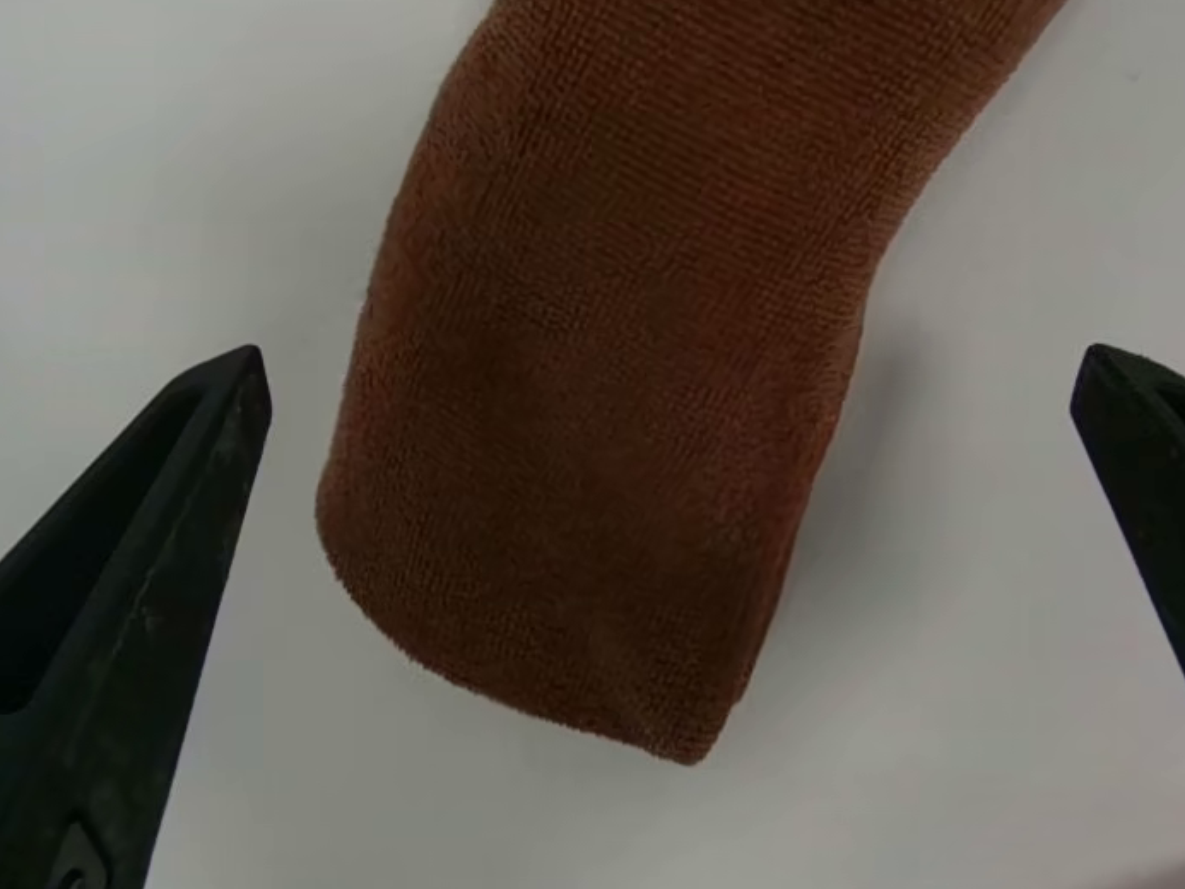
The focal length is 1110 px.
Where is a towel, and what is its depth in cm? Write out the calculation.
Location: (659, 296)
Opposite edges: (465, 47), (880, 261)
Apparent size = √((880 − 465)² + (261 − 47)²) = 467 px
True size ≈ 6.0 cm
Distance from the camera = focal length × true size ÷ apparent size = 1110 × 6.0 ÷ 467 = 14.3 cm
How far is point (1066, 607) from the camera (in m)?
0.190
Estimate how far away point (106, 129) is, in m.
0.228
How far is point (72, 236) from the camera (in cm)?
24.1
